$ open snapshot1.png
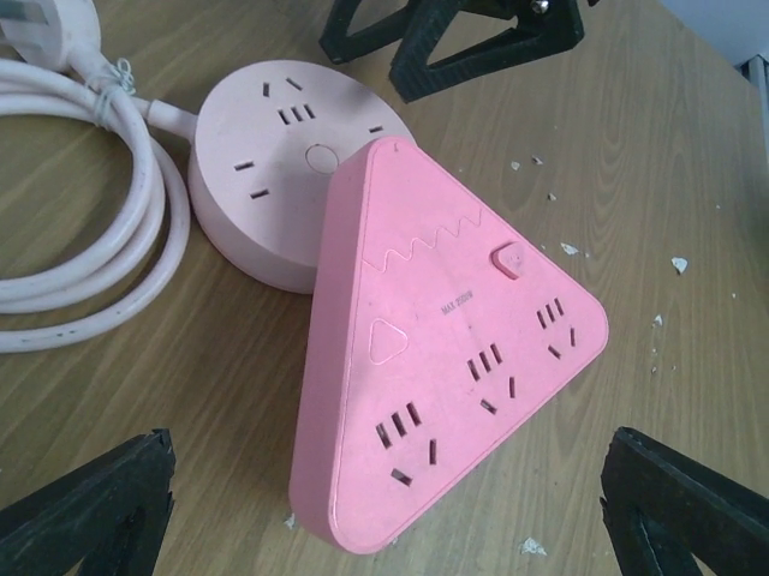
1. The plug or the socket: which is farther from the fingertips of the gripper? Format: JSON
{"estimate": "plug"}
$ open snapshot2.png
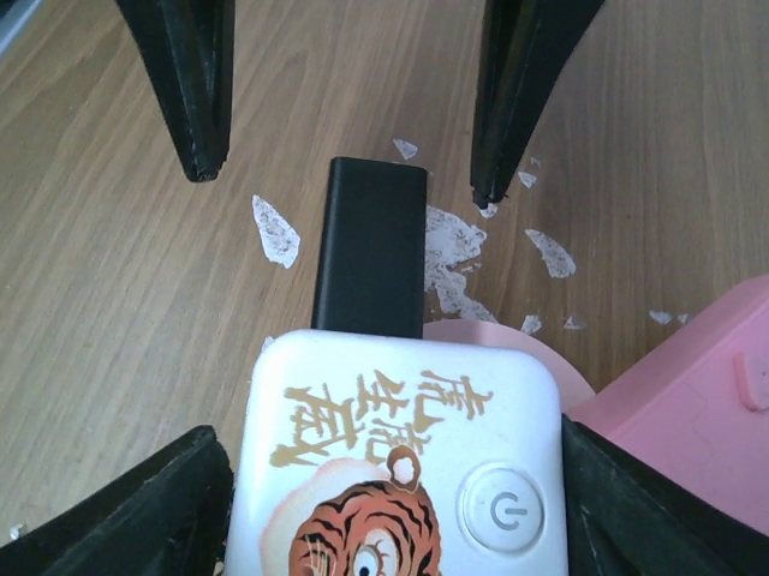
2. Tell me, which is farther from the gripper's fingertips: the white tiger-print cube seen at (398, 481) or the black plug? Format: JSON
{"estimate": "black plug"}
